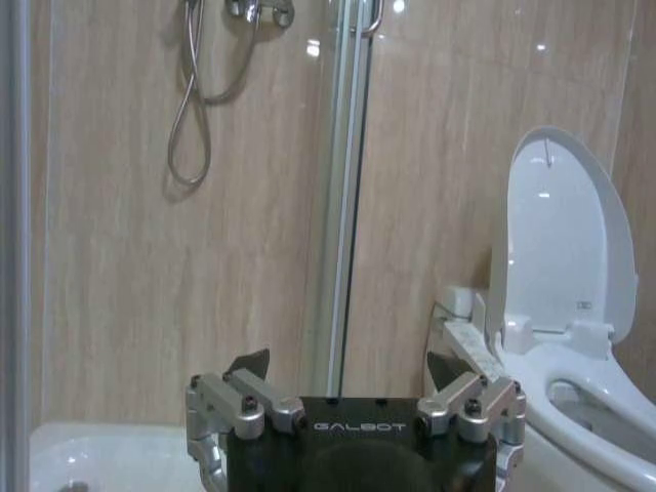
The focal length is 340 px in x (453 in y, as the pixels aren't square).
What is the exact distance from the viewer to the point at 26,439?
32.3 cm

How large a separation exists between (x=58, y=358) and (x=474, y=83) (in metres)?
1.449

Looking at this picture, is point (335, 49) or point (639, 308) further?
point (639, 308)

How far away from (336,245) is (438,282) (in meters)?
0.583

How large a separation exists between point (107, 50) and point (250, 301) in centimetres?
67.6

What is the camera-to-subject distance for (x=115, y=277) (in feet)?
3.161

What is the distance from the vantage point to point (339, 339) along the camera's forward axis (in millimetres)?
726

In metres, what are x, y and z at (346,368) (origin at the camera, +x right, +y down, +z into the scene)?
(0.040, 0.302, 1.101)

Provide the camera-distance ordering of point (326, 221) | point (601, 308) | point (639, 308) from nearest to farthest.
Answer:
point (326, 221), point (601, 308), point (639, 308)

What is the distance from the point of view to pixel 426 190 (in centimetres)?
113.9

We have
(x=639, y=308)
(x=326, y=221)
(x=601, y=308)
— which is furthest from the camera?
(x=639, y=308)

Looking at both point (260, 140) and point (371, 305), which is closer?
point (260, 140)

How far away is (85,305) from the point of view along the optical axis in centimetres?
95.0

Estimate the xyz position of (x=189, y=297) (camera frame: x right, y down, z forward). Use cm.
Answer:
(-44.0, 11.6, 100.3)

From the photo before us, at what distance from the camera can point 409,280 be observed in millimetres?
1135

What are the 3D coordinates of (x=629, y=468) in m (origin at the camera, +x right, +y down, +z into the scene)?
(0.523, 0.297, 0.593)

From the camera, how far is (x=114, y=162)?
3.136ft

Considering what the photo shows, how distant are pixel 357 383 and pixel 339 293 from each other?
1.613 feet

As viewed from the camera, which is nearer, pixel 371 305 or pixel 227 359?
pixel 227 359

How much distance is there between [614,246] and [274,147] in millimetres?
1012

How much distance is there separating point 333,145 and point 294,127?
325 mm

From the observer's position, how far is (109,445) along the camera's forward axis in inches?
36.34

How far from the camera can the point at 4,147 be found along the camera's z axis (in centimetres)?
29.3
